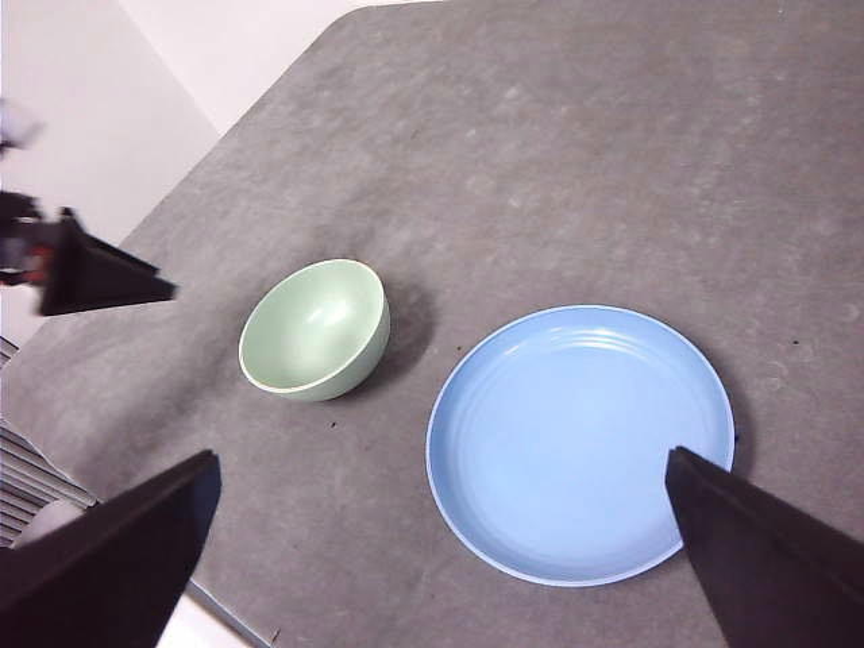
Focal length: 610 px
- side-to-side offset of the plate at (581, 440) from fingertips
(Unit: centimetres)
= right by 9.4
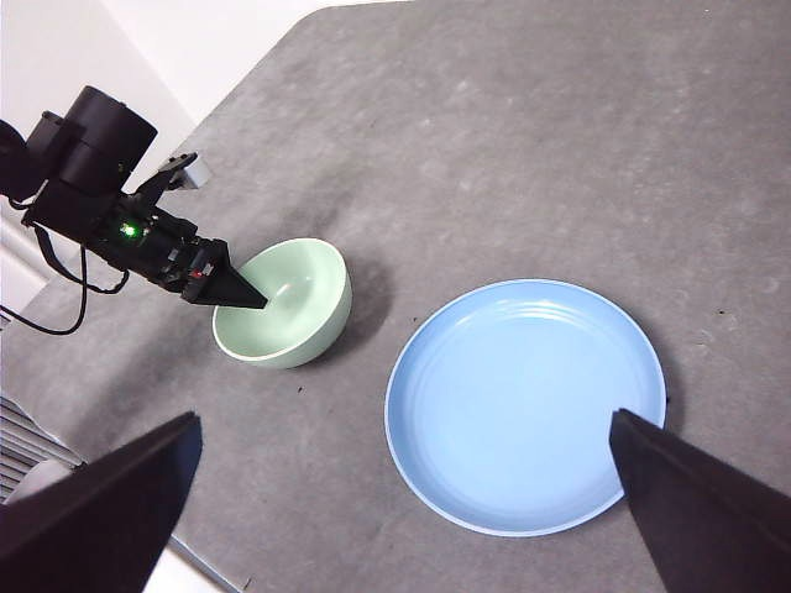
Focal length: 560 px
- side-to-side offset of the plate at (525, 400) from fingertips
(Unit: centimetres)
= right by 8.9
